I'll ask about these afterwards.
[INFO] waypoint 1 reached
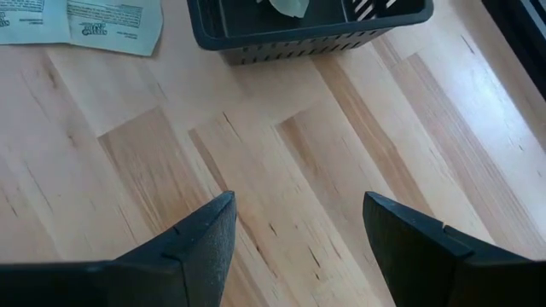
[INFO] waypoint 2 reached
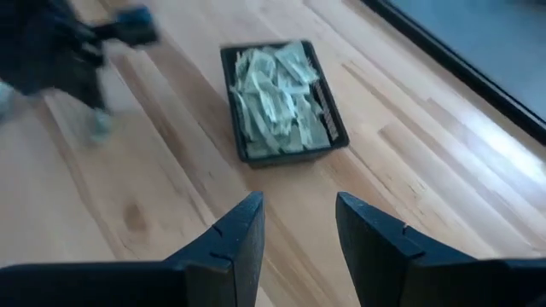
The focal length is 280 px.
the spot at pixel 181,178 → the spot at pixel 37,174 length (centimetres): 14.7
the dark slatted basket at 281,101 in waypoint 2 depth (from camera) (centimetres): 29.1
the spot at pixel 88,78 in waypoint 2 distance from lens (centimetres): 27.8
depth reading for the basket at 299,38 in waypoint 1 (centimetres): 12.3
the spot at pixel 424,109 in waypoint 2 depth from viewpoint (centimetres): 38.4
